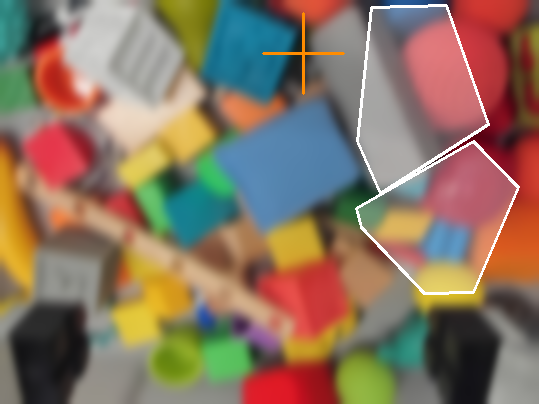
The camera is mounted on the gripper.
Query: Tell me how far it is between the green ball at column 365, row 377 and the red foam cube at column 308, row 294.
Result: 12.4 cm.
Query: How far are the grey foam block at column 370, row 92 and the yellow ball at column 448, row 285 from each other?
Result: 19.5 cm.
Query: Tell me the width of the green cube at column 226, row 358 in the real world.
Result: 4.8 cm.
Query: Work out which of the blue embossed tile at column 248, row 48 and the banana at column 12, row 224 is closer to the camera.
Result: The blue embossed tile.
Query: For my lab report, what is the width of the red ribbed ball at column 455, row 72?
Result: 6.7 cm.
